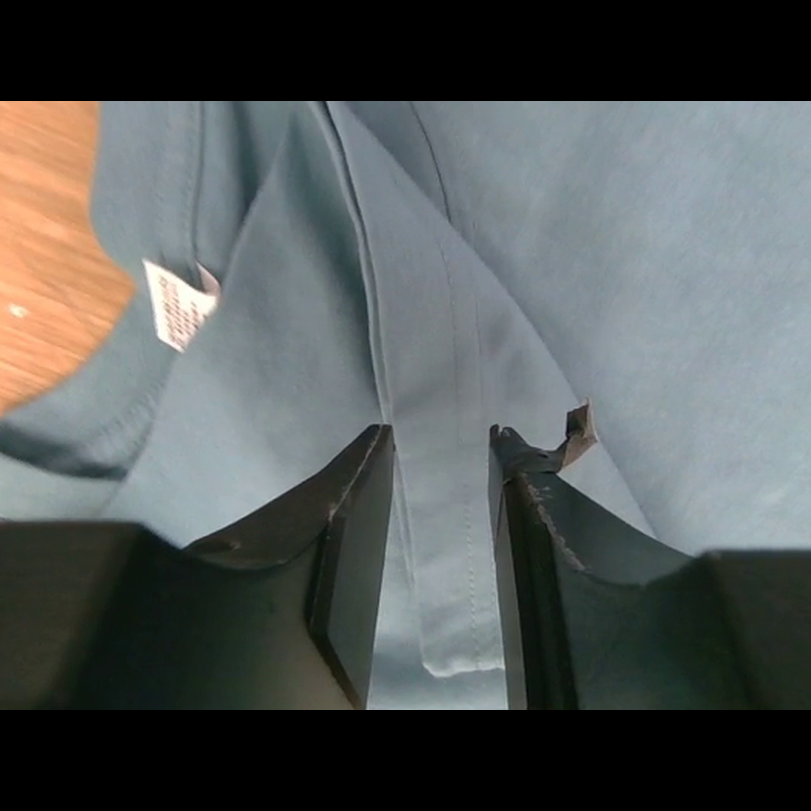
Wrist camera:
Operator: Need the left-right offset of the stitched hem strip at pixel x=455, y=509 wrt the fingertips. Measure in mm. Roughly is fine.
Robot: It's 5 mm to the right.
